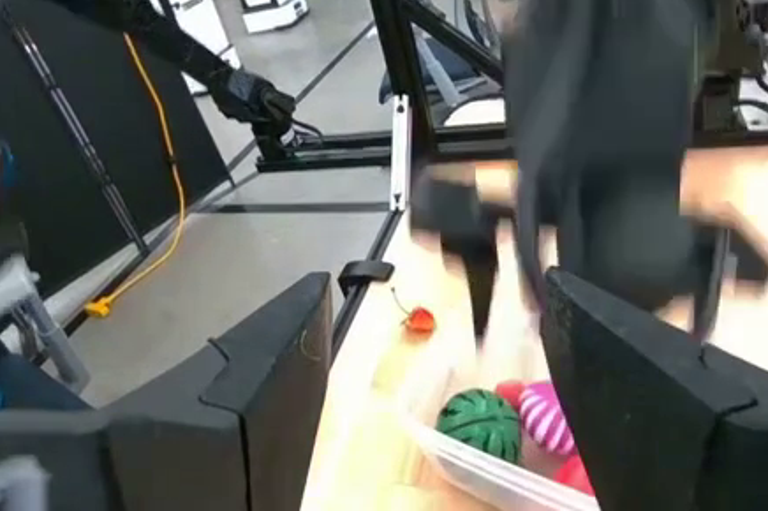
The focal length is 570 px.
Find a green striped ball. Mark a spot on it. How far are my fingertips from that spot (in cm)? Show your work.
Where the fingertips would meet: at (434, 293), depth ~ 10.9 cm
Green striped ball: at (480, 422), depth ~ 37.5 cm
Ahead = object depth - fingertip depth = 37.5 - 10.9 = 26.6 cm
Right of the fingertips ~ 5.6 cm
Down from the fingertips ~ 13.0 cm
Straight-line distance = sqrt(ahead**2 + right**2 + down**2) = sqrt(26.6**2 + 5.6**2 + 13.0**2) = 30.1 cm
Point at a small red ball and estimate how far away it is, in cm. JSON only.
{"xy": [515, 386], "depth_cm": 43.5}
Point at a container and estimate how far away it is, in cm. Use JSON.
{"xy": [495, 481], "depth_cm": 33.3}
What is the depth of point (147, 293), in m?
2.158
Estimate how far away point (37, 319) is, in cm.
105.0
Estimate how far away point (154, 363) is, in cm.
180.5
